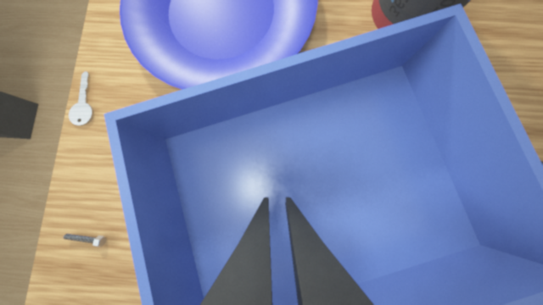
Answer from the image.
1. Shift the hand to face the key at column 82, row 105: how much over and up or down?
6.9 inches to the left and 1.4 inches up, roughly.
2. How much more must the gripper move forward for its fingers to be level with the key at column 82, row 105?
Around 3.8 inches to go.
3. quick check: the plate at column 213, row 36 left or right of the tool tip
Looks like left.
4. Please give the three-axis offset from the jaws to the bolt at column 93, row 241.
Go 5.9 inches to the left, 2.3 inches down and 0.9 inches forward.
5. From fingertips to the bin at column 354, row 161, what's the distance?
My estimate: 3.3 inches.
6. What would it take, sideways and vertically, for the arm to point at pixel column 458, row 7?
Translate 4.6 inches to the right and 4.2 inches up.
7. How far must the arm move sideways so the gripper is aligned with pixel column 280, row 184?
Maybe 0.2 inches to the right.
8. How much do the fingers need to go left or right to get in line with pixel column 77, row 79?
7.3 inches to the left, more or less.
